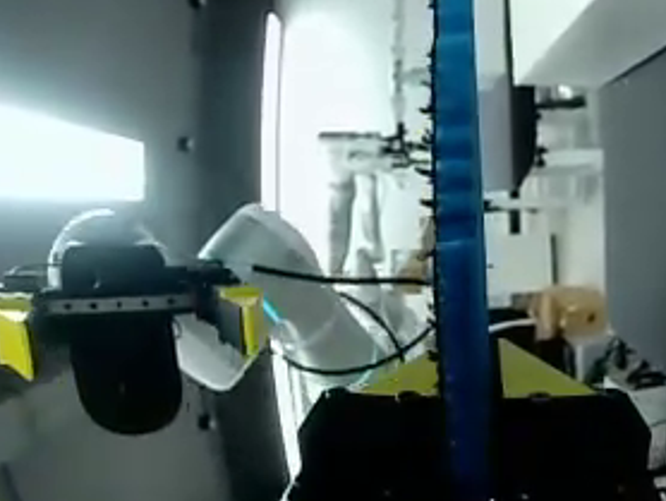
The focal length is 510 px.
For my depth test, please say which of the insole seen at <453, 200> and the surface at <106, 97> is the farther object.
My answer is the surface at <106, 97>.
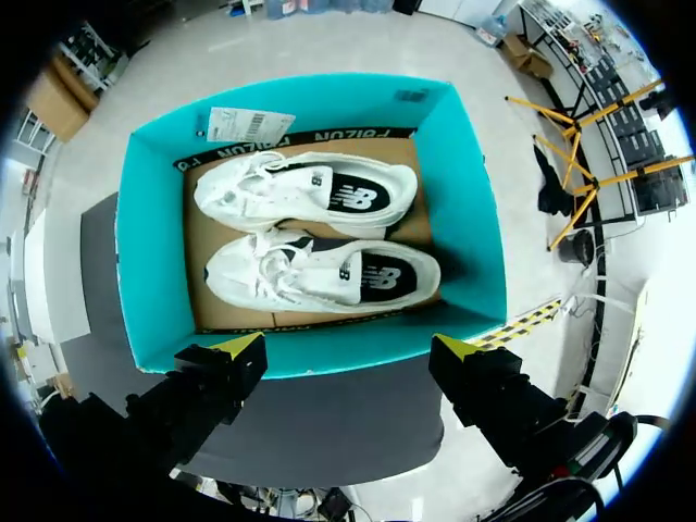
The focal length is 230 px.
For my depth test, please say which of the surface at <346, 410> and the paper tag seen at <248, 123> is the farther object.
My answer is the surface at <346, 410>.
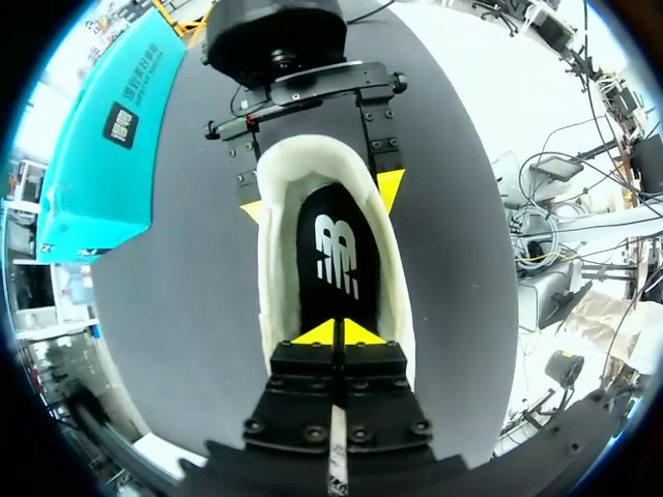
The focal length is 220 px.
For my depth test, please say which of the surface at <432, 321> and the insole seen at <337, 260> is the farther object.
My answer is the surface at <432, 321>.
